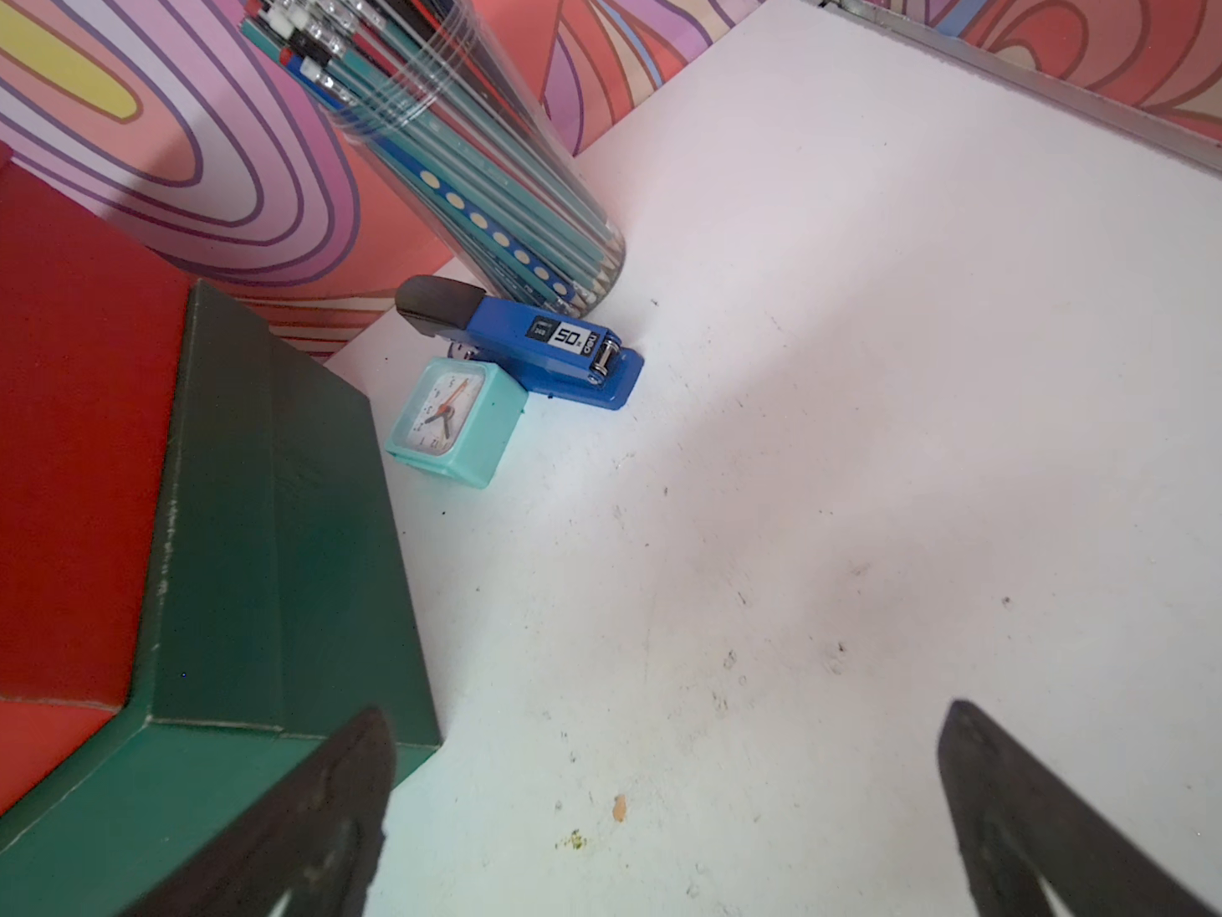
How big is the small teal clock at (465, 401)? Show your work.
Physical size ≈ 6.2 cm
Opposite edges: (433, 472), (483, 362)
Size in the image = √((483 − 433)² + (472 − 362)²) = 121 px
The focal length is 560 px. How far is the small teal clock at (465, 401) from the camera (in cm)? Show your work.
Depth = focal length × physical size / size in the image = 560 × 6.2 / 121 = 28.7 cm
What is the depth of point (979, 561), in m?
0.195
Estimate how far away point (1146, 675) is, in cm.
16.3
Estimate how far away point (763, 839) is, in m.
0.183
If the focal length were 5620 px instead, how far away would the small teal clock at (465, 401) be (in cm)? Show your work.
Depth = focal length × physical size / size in the image = 5620 × 6.2 / 121 = 288.0 cm
